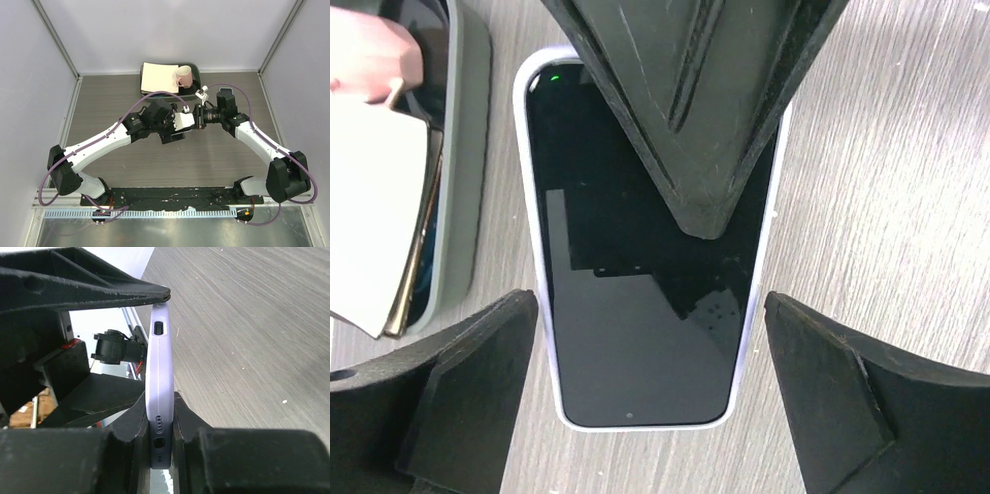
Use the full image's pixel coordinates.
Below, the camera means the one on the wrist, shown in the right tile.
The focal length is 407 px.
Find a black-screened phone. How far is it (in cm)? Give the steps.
Location: (639, 309)
Opposite edges: (530, 230), (763, 264)
Size in the image = sqrt((763 - 530)**2 + (264 - 230)**2) = 235 px
Actual size ~ 7.5 cm
Depth = focal length * actual size / size in the image = 407 * 7.5 / 235 = 13.0 cm
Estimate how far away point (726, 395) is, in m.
0.16
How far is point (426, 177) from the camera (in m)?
0.37
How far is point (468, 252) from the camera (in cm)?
41.1
